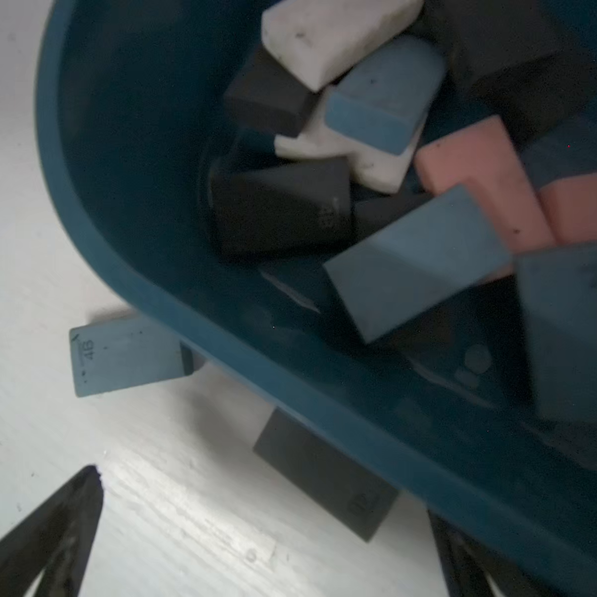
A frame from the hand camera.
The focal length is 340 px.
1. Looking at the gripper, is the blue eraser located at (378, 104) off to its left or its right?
right
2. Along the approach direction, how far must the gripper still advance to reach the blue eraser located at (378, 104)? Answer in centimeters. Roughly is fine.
4 cm
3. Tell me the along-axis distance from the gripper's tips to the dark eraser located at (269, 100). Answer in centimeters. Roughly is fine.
5 cm
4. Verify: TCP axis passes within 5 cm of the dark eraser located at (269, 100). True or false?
false
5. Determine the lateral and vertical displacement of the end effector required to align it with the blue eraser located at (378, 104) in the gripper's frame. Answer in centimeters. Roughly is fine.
right 3 cm, then up 9 cm
